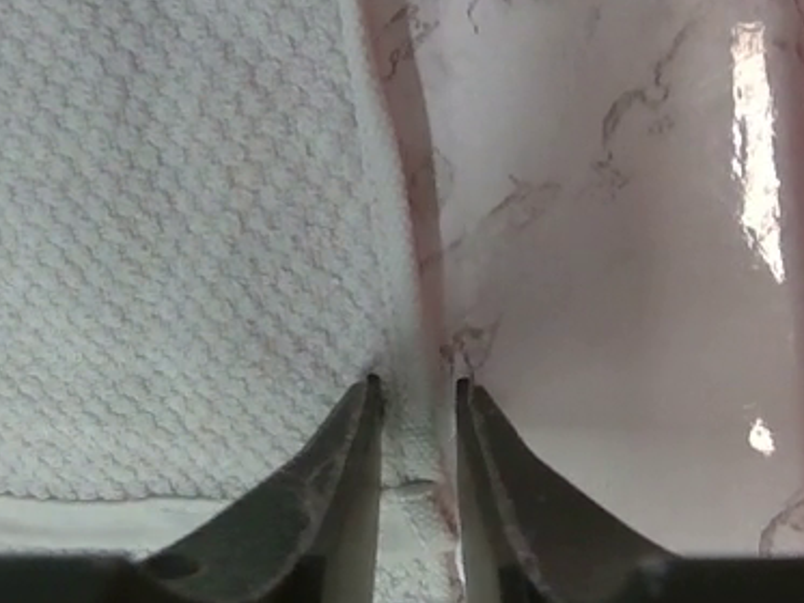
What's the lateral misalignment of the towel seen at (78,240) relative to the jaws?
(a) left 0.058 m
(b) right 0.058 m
a
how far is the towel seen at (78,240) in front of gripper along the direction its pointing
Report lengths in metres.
0.020 m.
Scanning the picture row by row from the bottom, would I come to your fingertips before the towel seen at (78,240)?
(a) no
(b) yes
b
